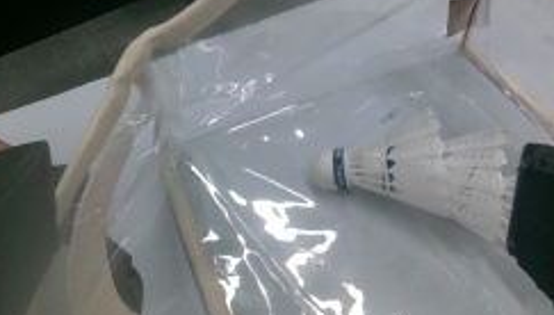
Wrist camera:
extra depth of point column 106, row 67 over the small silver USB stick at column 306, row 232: Not in view.
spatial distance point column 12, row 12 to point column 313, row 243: 126.7 cm.
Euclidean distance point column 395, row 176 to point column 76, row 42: 135.0 cm.
